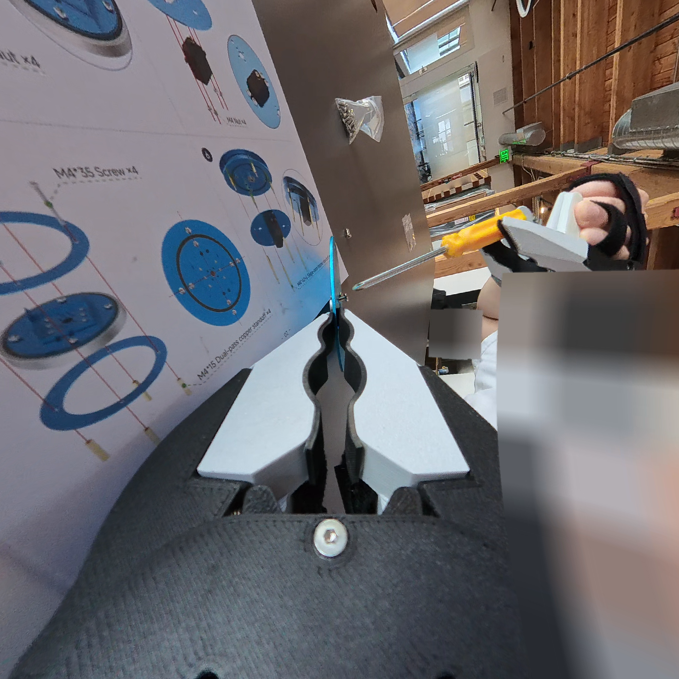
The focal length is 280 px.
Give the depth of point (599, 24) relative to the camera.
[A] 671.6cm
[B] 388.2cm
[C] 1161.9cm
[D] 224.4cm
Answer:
B
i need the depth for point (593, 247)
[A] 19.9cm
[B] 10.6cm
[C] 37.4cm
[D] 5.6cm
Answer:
A
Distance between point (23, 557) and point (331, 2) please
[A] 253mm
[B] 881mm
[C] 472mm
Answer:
C
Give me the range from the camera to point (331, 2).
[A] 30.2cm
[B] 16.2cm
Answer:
A
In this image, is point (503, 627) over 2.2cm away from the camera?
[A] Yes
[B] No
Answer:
A
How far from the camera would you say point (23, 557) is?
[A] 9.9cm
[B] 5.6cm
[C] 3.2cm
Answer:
B
